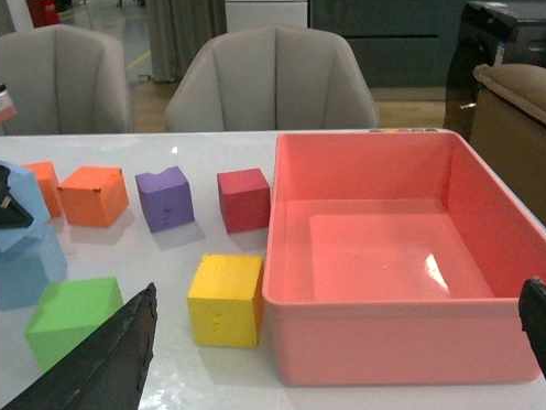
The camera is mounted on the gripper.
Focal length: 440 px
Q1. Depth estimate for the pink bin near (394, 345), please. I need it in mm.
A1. The pink bin near (394, 345) sits about 343 mm away.

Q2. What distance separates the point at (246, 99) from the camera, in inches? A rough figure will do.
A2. Depth: 43 in.

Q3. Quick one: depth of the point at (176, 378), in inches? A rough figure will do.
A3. About 16 in from the camera.

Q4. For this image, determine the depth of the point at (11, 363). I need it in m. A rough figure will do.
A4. Estimated at 0.41 m.

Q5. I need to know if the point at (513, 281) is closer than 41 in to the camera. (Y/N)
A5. Y

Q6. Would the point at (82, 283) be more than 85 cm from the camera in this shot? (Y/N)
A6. N

